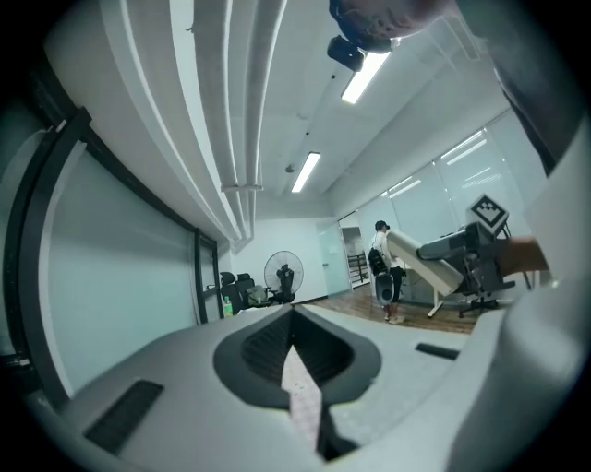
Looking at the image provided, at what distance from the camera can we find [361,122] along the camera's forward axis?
1823 millimetres

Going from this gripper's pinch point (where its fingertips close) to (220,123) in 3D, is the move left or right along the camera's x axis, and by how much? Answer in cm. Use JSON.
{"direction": "left", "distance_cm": 42.9}

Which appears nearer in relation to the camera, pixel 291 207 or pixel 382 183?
pixel 382 183

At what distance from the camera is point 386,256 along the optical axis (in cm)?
172.7

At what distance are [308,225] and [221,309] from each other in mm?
2829

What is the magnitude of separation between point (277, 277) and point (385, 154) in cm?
307.4

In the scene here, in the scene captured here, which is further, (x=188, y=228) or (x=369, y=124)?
(x=369, y=124)

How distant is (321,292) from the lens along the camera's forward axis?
3.47m

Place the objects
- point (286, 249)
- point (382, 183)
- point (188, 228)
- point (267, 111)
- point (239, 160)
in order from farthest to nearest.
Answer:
point (286, 249) → point (382, 183) → point (239, 160) → point (267, 111) → point (188, 228)

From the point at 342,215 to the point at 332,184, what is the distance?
973 millimetres

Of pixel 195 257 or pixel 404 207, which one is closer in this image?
pixel 195 257

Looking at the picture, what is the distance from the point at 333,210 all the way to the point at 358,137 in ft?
7.12

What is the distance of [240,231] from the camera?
103.15 inches

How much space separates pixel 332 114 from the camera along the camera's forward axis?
1.68 meters

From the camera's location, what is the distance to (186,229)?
131.5 centimetres

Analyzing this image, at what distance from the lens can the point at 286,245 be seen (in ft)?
11.41

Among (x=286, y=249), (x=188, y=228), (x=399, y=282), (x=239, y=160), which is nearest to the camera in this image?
(x=188, y=228)

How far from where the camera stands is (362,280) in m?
3.81

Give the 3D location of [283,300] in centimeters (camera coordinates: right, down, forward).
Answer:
(-27.5, 135.0, 269.4)

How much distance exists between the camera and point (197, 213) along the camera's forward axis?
1.15 metres

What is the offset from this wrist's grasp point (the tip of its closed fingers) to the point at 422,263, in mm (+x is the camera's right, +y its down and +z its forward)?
(211, -5, 82)

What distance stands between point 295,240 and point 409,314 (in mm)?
2852

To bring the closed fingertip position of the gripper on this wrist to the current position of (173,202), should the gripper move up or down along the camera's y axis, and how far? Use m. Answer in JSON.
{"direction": "up", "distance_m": 0.316}

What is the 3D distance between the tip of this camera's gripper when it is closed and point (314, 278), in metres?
3.59

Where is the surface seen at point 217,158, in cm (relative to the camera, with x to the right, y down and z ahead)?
(-55.2, -54.4, 82.6)

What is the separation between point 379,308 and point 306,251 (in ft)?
6.97

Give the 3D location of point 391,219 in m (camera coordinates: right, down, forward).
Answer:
(1.882, -0.311, 2.458)
